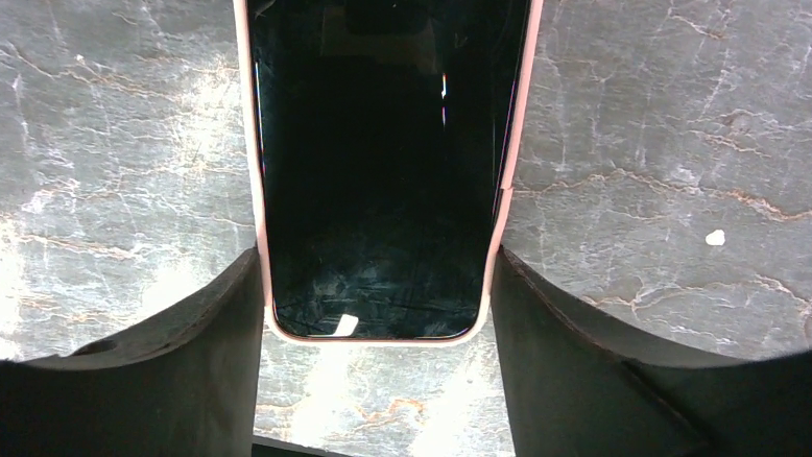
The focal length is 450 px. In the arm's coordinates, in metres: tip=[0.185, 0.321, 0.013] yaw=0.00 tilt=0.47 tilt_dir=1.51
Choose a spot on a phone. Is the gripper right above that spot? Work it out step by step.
Phone: at (386, 40)
Going straight down, the gripper lands at: (383, 260)
Offset right in the picture ≈ 0.001 m
Offset up in the picture ≈ 0.069 m
Picture right, in the arm's axes = (cos(yaw), sin(yaw)) = (cos(0.00), sin(0.00)) = (1.000, 0.000)
Picture up, in the arm's axes = (-sin(yaw), cos(yaw)) = (0.000, 1.000)
Move = offset right * picture right + offset up * picture up = 0.001 * (1.000, 0.000) + 0.069 * (0.000, 1.000) = (0.001, 0.069) m
New position = tip + move = (0.185, 0.321) + (0.001, 0.069) = (0.186, 0.390) m
Length of the move = sqrt(0.001^2 + 0.069^2) = 0.069 m
Lined up (within 0.02 m)? 0.069 >= 0.02, so no
